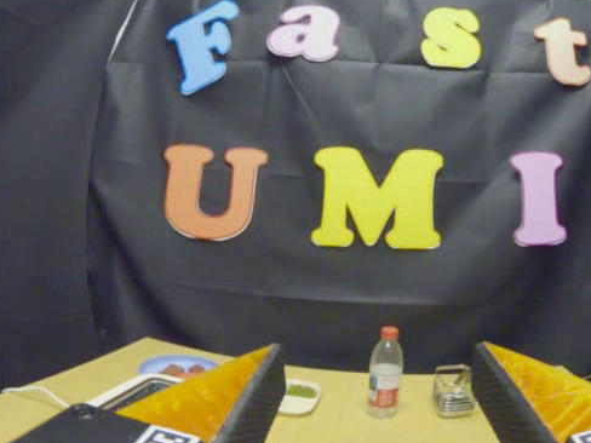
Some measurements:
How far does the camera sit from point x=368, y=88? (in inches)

I'd estimate 42.5 inches.

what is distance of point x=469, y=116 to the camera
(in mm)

About 1019 millimetres.

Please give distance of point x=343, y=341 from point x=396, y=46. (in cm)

~103.1 centimetres

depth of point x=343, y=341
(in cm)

About 107.1 centimetres from the camera.

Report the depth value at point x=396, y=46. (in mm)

The camera is 1061 millimetres from point x=396, y=46.

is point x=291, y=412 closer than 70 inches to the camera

yes

